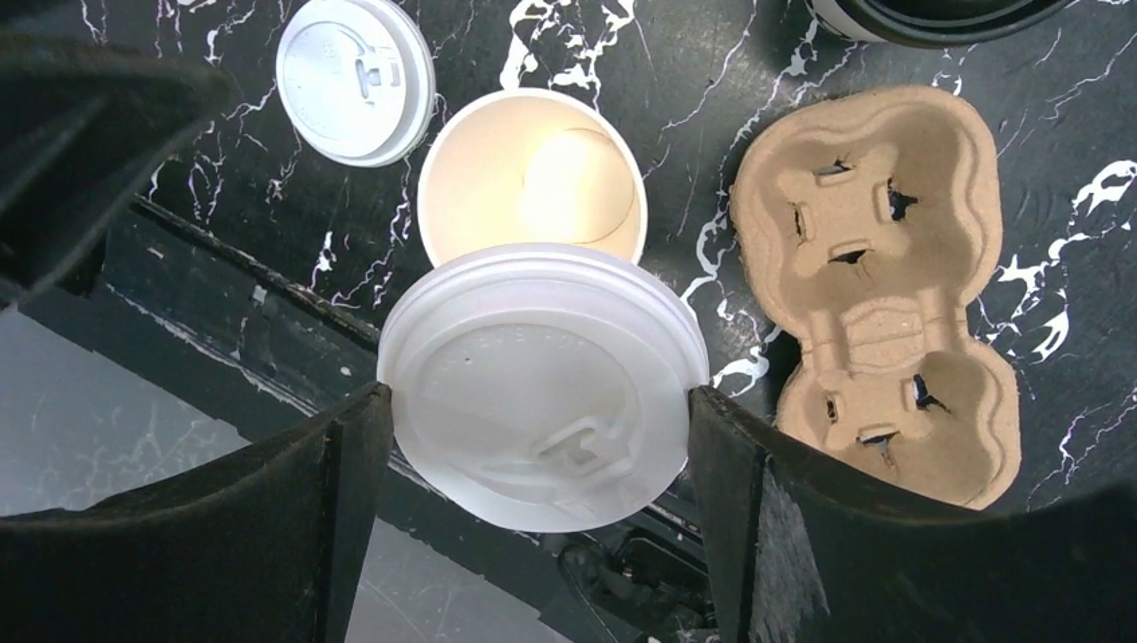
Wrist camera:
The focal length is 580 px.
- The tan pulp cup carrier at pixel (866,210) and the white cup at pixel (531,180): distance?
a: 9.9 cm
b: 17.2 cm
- b
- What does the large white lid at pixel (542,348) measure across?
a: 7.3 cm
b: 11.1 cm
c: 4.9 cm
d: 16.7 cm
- a
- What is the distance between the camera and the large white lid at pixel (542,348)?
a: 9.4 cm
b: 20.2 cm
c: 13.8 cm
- c
